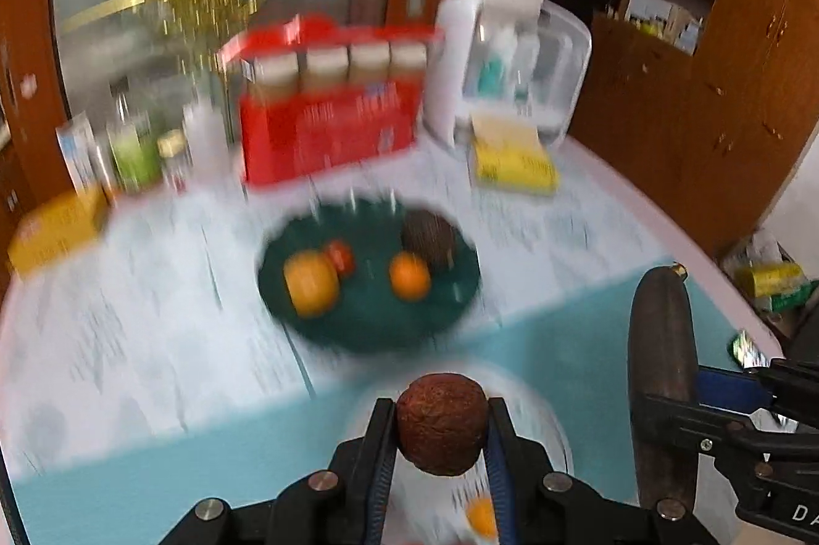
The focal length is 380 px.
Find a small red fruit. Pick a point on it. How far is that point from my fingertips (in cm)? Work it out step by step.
Where the fingertips would meet: at (432, 413), depth: about 13.1 cm
Small red fruit: at (340, 255), depth: about 39.0 cm
Forward = object depth - fingertip depth = 39.0 - 13.1 = 25.9 cm
Right of the fingertips: about -9.8 cm
Down from the fingertips: about -9.8 cm
Total distance = sqrt(forward^2 + right^2 + down^2) = sqrt(25.9^2 + (-9.8)^2 + (-9.8)^2) = 29.4 cm
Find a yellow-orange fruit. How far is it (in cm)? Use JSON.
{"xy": [310, 283], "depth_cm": 34.0}
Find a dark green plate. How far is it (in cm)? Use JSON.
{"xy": [368, 272], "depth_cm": 41.3}
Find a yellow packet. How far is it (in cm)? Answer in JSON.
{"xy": [513, 162], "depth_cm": 53.3}
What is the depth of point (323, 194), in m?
0.503
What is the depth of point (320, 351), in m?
0.350
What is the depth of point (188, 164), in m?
0.475
